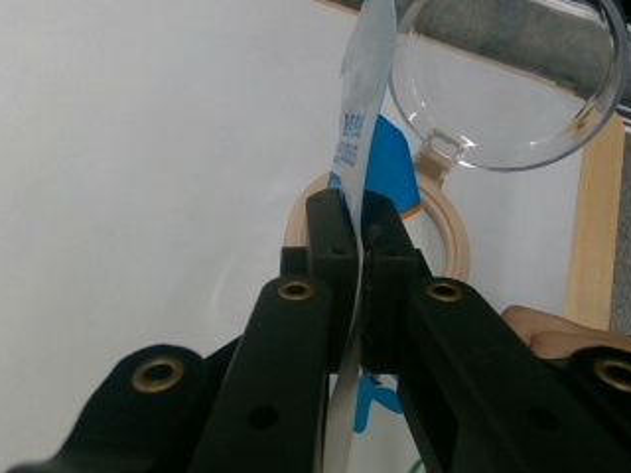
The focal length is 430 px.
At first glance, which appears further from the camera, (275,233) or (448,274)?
(275,233)

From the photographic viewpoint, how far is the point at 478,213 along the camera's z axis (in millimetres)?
300

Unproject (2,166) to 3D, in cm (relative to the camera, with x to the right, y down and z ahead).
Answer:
(-19.9, -4.5, 27.1)

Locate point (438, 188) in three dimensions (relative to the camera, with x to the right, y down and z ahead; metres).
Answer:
(0.056, -0.022, 0.195)

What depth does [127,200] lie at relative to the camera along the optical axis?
273mm

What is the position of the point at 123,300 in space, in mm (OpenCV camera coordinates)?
(-113, 38, 251)

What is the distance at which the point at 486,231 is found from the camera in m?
0.30

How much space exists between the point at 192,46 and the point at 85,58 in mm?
76

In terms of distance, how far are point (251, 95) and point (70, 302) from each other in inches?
7.18

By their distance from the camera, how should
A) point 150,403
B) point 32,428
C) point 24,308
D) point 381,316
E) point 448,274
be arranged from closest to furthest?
1. point 150,403
2. point 381,316
3. point 448,274
4. point 32,428
5. point 24,308

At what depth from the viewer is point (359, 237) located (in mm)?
96

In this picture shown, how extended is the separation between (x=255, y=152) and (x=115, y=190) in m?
0.09

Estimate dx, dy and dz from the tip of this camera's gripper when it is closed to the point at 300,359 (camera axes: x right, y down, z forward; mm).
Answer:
(-13, 16, -50)

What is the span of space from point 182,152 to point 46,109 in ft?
0.32

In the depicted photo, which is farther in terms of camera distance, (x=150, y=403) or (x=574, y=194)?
(x=574, y=194)

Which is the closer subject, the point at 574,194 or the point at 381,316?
the point at 381,316

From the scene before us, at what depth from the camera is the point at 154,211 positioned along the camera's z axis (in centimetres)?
27.2

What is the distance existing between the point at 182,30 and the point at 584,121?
288mm

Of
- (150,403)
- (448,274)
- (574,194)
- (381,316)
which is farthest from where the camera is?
(574,194)

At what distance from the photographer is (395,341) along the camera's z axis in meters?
0.09

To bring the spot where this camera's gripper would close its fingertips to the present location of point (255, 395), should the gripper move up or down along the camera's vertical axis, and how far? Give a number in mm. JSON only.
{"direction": "down", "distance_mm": 18}

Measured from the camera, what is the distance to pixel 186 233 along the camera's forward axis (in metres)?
0.27

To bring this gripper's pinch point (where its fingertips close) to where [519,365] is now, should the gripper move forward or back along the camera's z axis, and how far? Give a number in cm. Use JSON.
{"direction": "back", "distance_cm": 5.2}

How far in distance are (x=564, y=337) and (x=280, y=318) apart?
0.14 metres

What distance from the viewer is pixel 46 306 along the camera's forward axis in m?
0.24

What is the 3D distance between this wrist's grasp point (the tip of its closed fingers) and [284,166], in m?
0.19

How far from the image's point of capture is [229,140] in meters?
0.30
